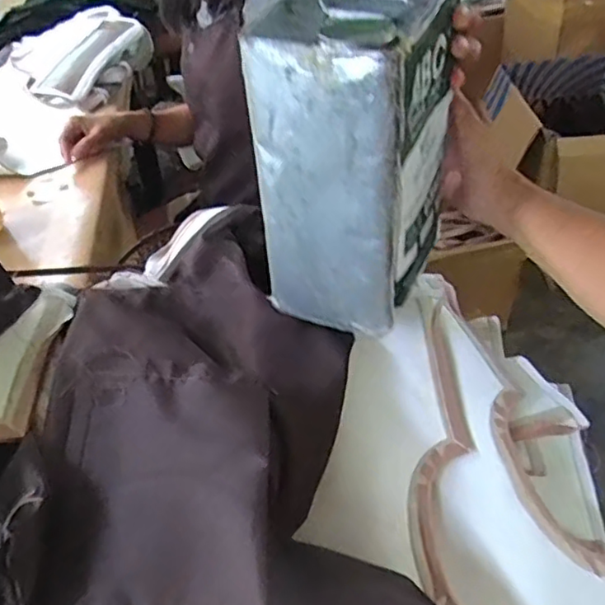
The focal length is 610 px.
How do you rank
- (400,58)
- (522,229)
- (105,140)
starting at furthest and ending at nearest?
(105,140), (522,229), (400,58)

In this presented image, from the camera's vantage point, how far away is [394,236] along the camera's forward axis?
414mm

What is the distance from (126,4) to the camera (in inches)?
67.25

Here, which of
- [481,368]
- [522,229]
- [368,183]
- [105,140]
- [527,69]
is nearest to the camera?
[368,183]

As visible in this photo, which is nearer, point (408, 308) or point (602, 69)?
point (408, 308)

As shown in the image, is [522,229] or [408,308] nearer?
[522,229]

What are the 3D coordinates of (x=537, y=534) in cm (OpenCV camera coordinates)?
(16.6, 16.3, 43.3)

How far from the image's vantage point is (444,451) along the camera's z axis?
462 millimetres

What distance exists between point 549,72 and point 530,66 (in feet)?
0.319

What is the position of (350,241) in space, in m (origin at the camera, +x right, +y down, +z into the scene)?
(0.033, -0.043, 0.419)

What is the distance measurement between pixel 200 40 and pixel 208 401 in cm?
75.3

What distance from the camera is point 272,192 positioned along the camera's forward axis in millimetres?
424

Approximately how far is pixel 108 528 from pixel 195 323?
20.7 cm

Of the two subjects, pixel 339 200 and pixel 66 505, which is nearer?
pixel 66 505

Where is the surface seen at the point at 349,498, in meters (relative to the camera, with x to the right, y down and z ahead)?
(0.033, 0.139, 0.434)

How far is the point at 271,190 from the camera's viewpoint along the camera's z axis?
423 millimetres

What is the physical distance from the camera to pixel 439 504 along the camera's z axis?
443 millimetres

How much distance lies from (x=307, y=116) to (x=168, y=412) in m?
0.205

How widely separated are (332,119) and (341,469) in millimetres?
249

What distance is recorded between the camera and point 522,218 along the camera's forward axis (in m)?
0.460

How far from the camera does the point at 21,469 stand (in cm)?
35.9

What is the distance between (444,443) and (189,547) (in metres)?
0.218

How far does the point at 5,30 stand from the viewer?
61.21 inches
